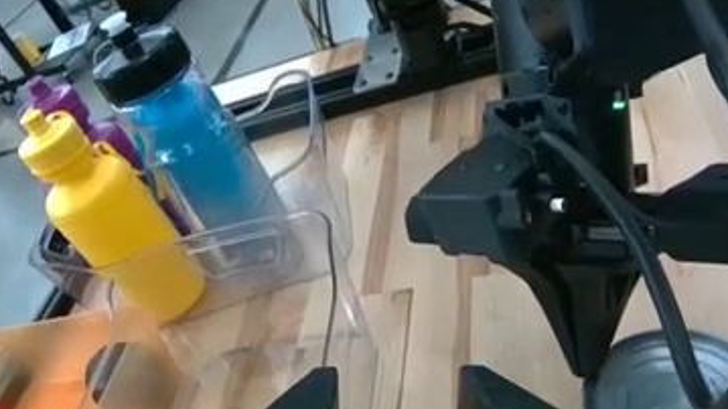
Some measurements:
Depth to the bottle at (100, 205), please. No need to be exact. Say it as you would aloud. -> Forty-nine centimetres.
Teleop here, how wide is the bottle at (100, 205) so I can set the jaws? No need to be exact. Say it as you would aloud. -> Seven centimetres.
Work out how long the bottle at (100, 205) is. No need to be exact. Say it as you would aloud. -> Nineteen centimetres.
